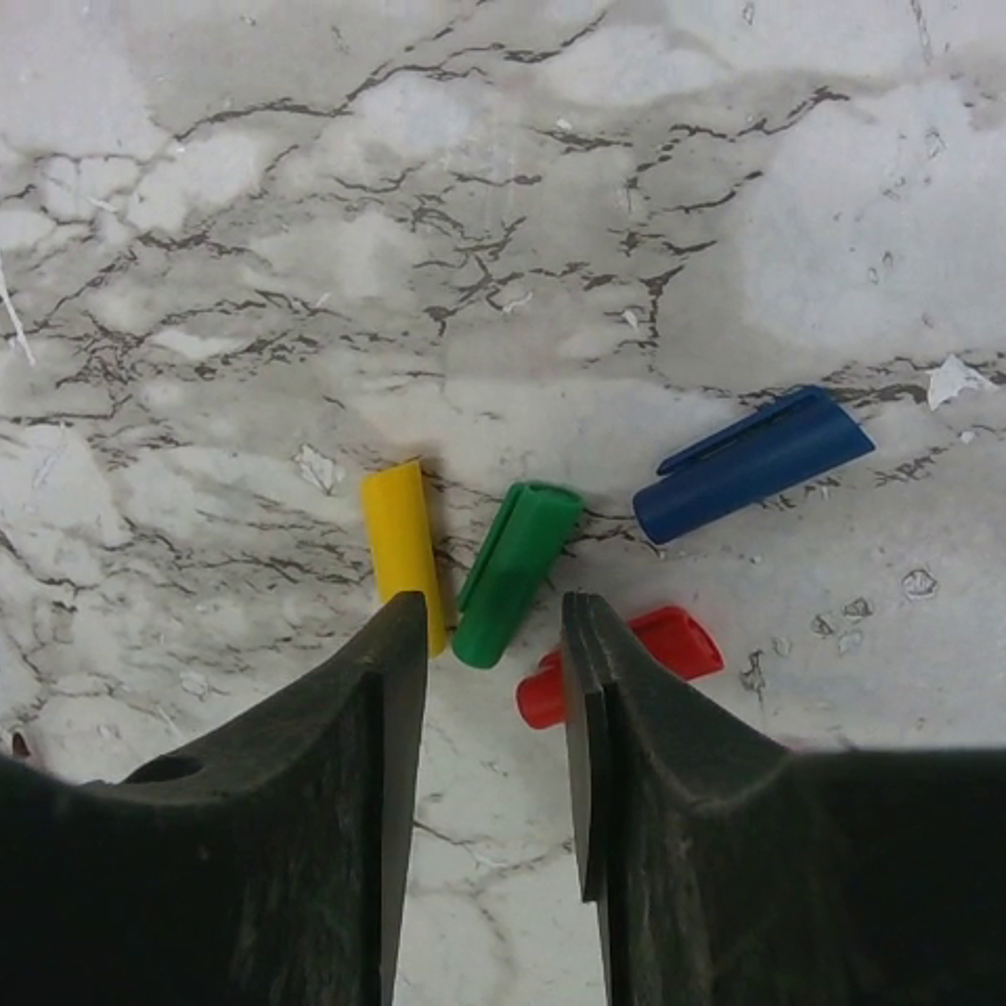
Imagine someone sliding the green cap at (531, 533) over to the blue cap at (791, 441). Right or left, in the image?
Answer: Right.
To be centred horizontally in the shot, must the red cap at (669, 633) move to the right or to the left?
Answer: Left.
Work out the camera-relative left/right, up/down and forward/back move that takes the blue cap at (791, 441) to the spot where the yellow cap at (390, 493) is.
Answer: 2.8 inches to the left, then 0.3 inches down, then 0.9 inches forward.
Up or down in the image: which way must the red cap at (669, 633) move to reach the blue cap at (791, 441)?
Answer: Up.
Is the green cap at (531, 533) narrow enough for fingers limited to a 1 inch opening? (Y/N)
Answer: Y.
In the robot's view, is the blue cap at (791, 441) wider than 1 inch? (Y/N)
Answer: N.
